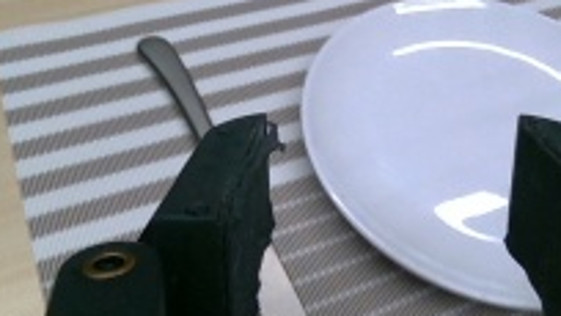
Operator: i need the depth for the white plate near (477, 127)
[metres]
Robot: 0.310 metres.
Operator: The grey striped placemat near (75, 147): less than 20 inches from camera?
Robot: Yes.
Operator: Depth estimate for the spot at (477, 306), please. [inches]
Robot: 10.0 inches.
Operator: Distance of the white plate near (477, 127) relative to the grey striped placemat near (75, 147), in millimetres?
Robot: 205 millimetres.
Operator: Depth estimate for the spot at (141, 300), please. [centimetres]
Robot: 6.7 centimetres.
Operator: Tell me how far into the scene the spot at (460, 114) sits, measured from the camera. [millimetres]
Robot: 316 millimetres.
